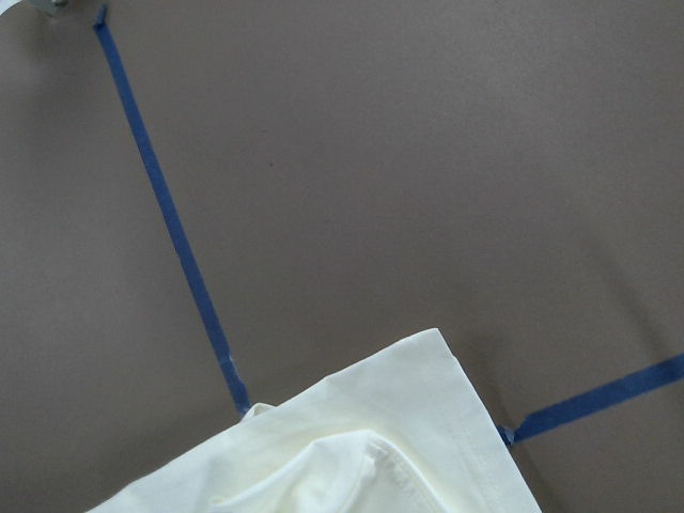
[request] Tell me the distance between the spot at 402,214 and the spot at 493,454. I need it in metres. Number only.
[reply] 0.128
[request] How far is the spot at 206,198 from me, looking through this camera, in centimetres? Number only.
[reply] 30.7
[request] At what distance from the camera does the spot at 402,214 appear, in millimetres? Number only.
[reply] 268
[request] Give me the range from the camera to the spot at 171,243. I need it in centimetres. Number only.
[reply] 31.1
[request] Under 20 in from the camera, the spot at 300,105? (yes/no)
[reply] yes
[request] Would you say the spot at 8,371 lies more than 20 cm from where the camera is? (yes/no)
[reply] yes
